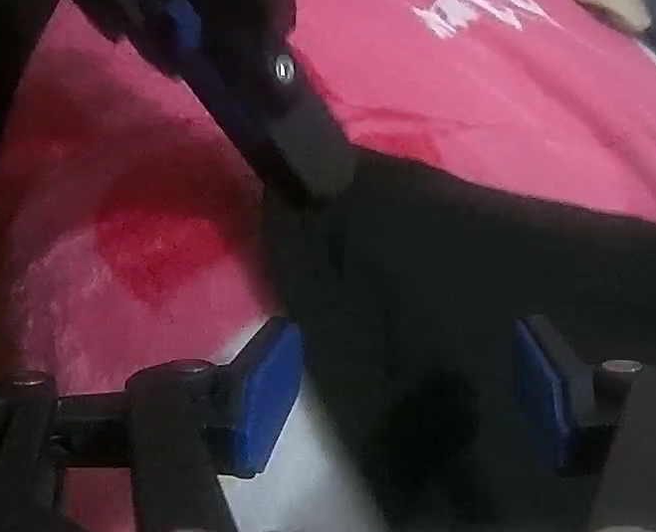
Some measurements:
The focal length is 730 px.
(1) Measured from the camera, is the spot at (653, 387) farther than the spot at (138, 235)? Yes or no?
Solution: no
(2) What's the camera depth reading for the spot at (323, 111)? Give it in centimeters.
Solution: approximately 19.1 centimetres
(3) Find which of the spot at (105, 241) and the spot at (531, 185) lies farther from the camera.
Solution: the spot at (531, 185)
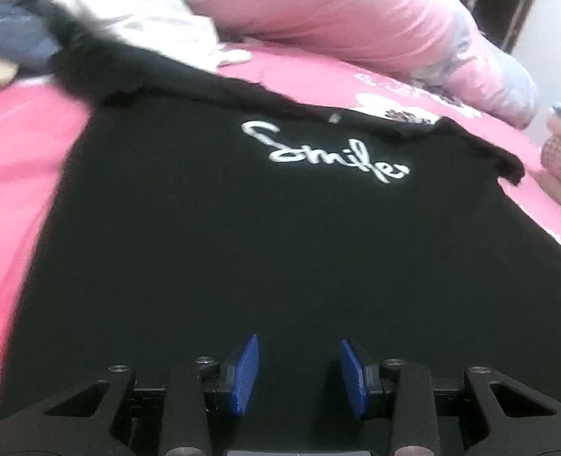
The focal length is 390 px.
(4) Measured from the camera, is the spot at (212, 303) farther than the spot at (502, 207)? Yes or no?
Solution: no
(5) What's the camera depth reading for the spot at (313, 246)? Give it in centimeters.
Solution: approximately 24.3 centimetres
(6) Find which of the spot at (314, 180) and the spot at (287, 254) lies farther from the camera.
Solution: the spot at (314, 180)
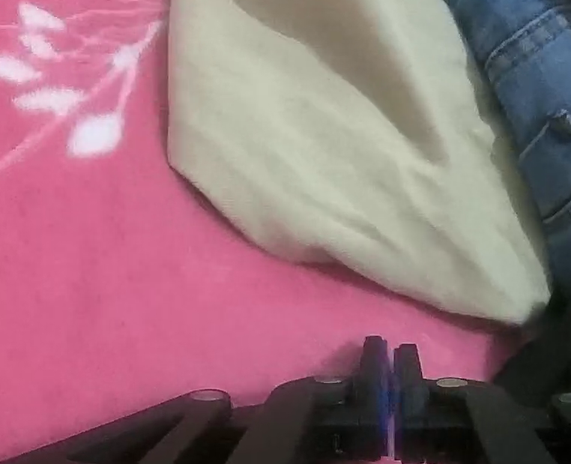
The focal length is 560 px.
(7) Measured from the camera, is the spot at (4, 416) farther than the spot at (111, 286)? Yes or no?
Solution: no
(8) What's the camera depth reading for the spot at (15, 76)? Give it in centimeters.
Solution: approximately 14.1 centimetres
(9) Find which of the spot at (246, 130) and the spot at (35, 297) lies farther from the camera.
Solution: the spot at (246, 130)
